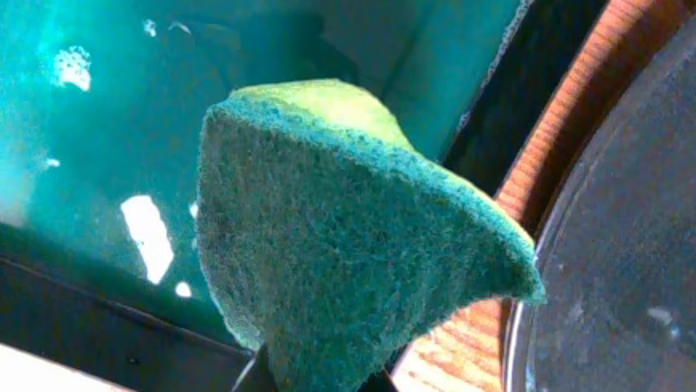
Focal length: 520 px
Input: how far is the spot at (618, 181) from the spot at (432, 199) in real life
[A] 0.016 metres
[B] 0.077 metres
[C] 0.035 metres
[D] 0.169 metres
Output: D
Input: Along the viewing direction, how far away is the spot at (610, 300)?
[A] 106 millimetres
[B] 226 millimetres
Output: B
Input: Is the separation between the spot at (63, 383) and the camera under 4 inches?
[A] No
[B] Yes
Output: A
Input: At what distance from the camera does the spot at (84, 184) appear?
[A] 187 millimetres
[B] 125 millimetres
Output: A
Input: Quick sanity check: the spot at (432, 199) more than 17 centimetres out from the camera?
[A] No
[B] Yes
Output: A
